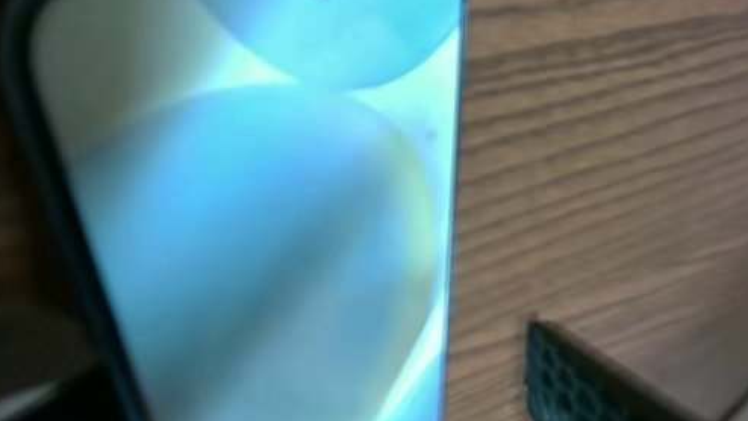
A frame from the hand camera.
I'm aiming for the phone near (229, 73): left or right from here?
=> left
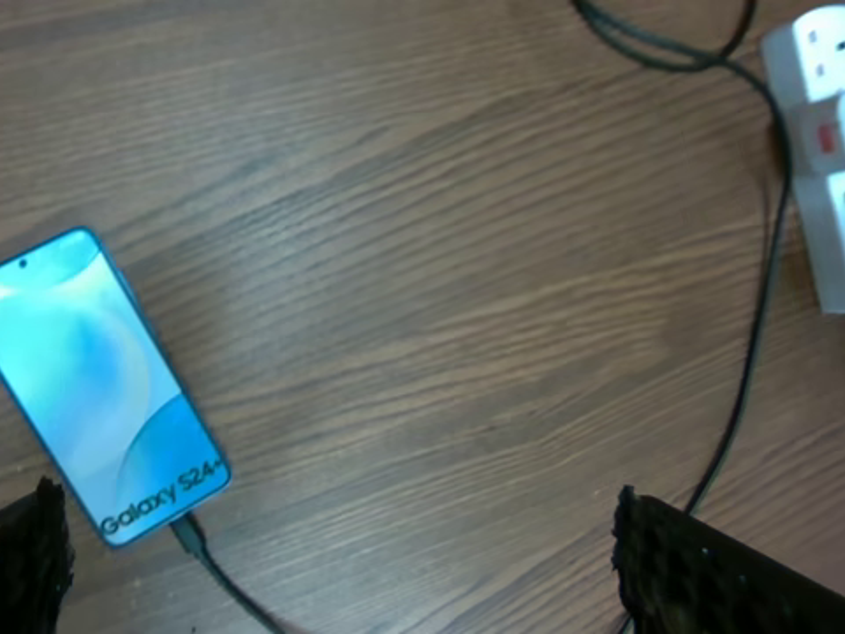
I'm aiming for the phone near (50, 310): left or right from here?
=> left
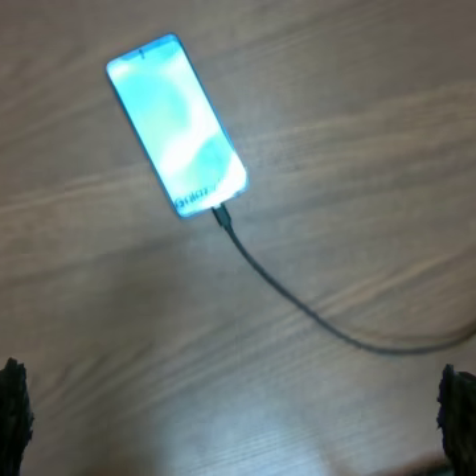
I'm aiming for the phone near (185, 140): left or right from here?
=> left
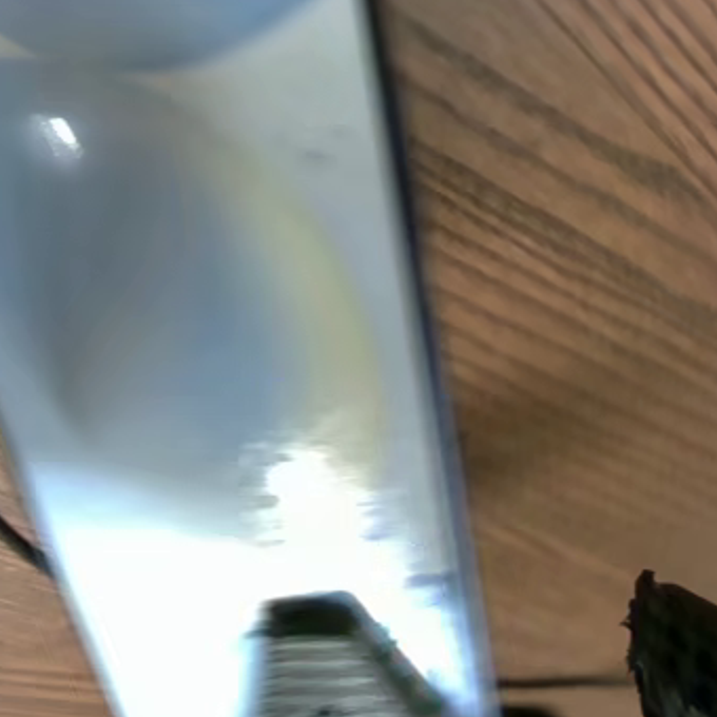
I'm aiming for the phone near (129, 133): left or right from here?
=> left
